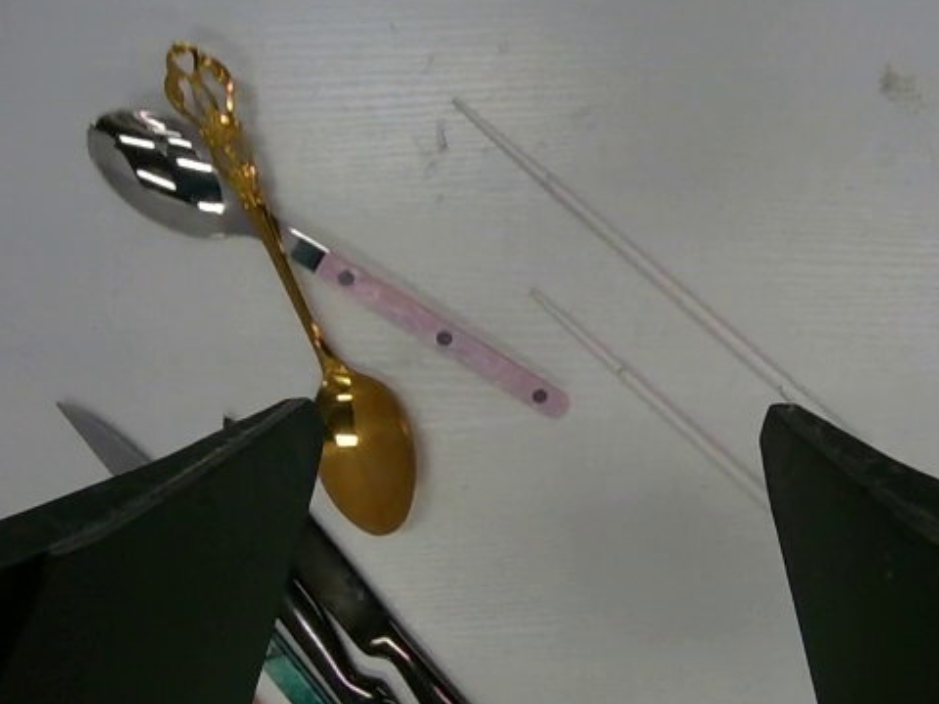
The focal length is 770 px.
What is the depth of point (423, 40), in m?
0.310
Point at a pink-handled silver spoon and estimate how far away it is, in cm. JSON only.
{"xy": [155, 161], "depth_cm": 28.6}
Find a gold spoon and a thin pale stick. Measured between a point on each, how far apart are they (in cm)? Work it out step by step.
Gold spoon: at (368, 466), depth ≈ 30.0 cm
Thin pale stick: at (752, 356), depth ≈ 32.7 cm
Offset in the image plane ≈ 16.2 cm
Depth offset = 32.7 − 30.0 = 2.7 cm
Distance = √(offset in the image plane² + depth offset²) = √(16.2² + 2.7²) = 16.4 cm
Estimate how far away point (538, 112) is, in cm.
31.4
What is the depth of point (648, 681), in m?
0.337
